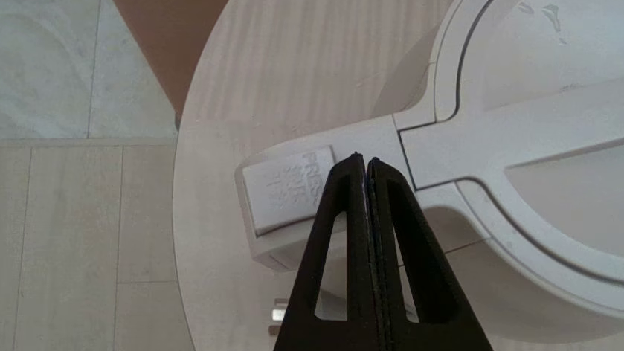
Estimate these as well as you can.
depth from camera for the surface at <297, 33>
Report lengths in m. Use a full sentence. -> Relative to the camera, the surface at <297, 33> sits at a depth of 0.348 metres.
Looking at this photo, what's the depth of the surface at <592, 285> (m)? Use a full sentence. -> The camera sees the surface at <592, 285> at a depth of 0.135 metres.
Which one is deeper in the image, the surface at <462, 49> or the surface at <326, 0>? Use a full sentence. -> Between the surface at <326, 0> and the surface at <462, 49>, the greater distance from the camera belongs to the surface at <326, 0>.
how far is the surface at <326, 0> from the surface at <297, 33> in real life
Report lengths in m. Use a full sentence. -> Measured point to point, the surface at <297, 33> and the surface at <326, 0> are 0.034 metres apart.
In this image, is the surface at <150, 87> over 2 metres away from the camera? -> No
